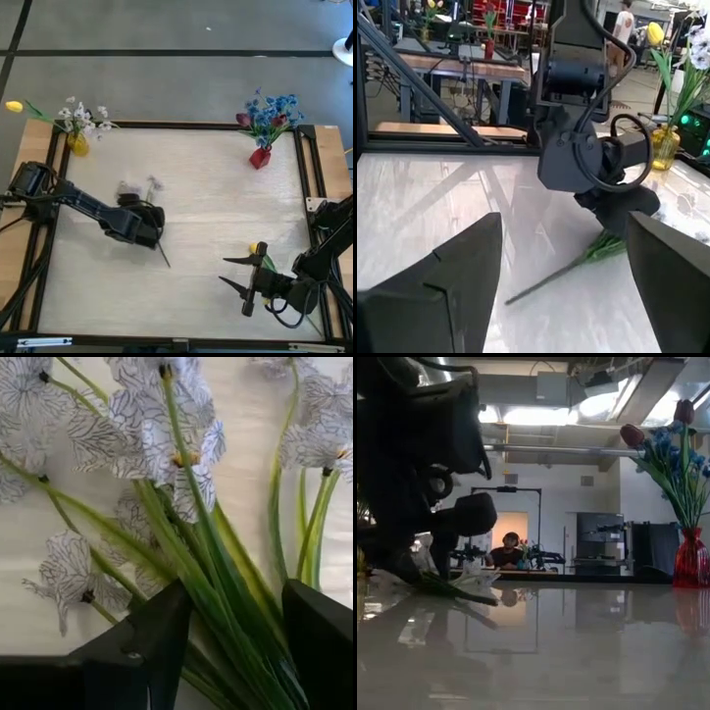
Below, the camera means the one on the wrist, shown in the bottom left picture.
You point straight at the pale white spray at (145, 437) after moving 26 millimetres to the left and 51 millimetres up.
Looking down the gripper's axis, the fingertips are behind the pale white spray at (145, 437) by 9 millimetres.
